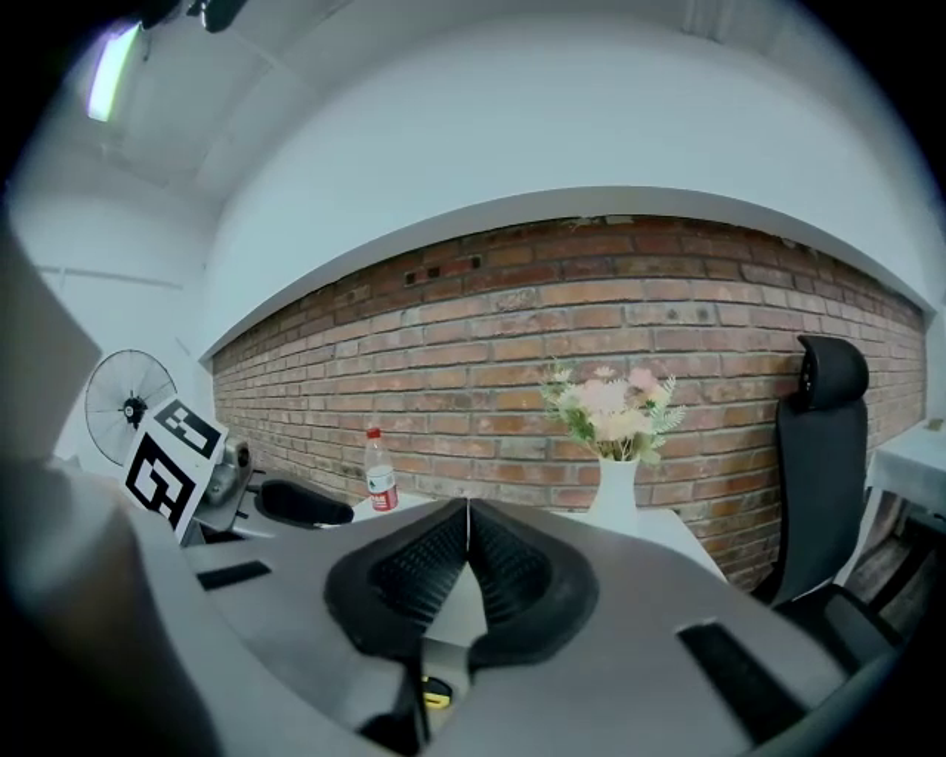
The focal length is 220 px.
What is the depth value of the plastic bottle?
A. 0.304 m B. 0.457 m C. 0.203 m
B. 0.457 m
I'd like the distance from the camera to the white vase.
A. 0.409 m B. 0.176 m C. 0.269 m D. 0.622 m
C. 0.269 m
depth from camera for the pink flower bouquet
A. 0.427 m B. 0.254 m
B. 0.254 m
